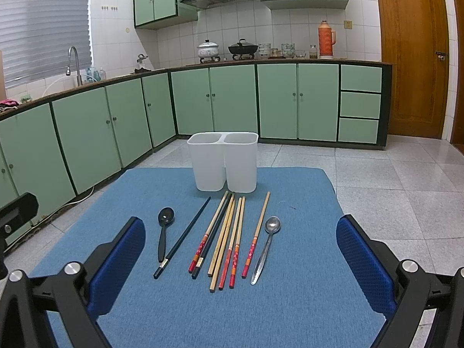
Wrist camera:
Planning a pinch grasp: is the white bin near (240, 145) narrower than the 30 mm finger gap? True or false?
False.
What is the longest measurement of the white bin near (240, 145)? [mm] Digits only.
137
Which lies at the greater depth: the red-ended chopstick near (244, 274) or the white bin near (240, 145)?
white bin
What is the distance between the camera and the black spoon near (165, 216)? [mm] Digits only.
429
